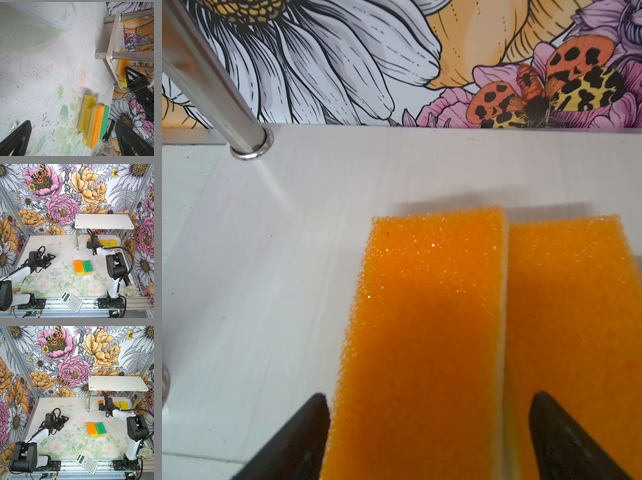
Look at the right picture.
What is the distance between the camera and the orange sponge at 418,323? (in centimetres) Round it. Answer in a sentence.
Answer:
I'd estimate 12cm.
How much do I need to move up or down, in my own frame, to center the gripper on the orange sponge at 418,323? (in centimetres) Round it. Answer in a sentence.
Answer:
Move 1cm up.
